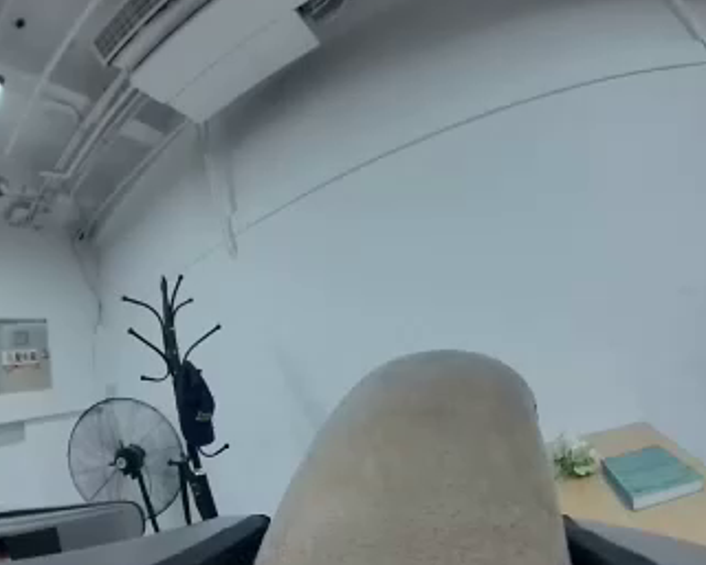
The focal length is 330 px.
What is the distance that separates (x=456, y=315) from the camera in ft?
4.507

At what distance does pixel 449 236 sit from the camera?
145.1 cm

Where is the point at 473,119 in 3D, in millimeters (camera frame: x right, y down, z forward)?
(549, -795, 1502)

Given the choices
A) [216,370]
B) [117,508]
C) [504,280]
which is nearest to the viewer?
[117,508]

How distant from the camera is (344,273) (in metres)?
1.645

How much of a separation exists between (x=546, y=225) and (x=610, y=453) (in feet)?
3.063

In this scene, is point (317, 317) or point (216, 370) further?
point (216, 370)

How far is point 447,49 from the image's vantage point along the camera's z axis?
5.363 ft

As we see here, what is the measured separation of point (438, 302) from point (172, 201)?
6.675 ft

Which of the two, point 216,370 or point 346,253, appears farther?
point 216,370

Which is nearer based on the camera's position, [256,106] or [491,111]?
[491,111]

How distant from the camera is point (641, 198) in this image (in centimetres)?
111.9

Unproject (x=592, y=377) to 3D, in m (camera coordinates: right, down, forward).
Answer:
(0.950, 0.345, 1.081)

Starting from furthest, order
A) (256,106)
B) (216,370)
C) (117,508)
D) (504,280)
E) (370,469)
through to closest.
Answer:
(256,106)
(216,370)
(504,280)
(117,508)
(370,469)

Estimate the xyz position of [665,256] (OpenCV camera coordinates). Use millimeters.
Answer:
(1251, -172, 1036)

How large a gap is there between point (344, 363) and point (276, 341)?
1.396 feet

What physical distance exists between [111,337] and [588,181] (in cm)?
340.2

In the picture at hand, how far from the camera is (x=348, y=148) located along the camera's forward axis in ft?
5.798

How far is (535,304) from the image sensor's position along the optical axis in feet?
4.061

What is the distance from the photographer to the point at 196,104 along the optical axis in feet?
6.249

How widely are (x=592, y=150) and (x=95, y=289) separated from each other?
3.734 m

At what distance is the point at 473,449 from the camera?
79 millimetres

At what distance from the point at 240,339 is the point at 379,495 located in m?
1.937
